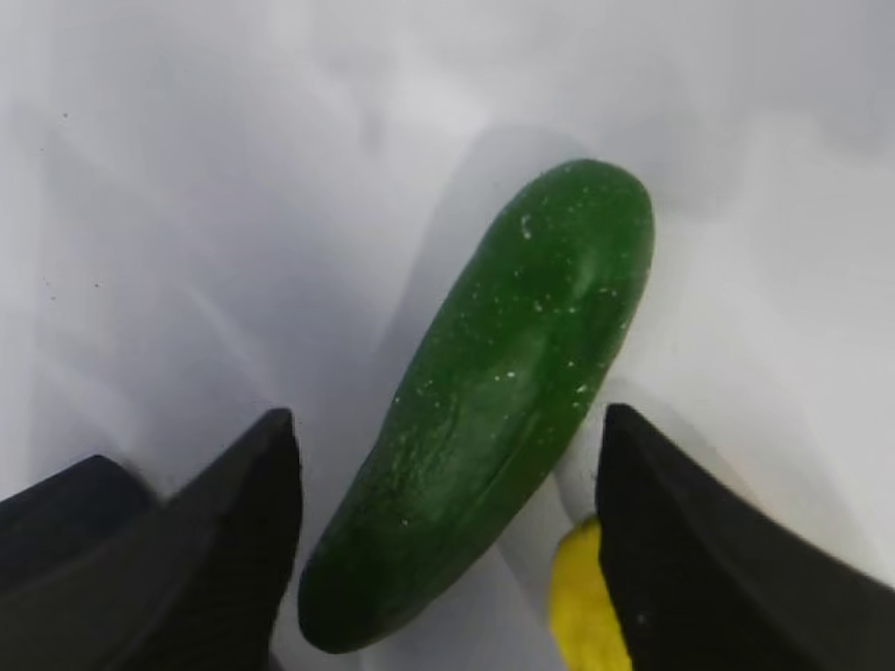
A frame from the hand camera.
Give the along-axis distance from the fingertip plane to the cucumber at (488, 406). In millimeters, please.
Approx. 25 millimeters
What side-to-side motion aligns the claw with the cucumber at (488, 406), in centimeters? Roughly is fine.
Right: 1 centimeter
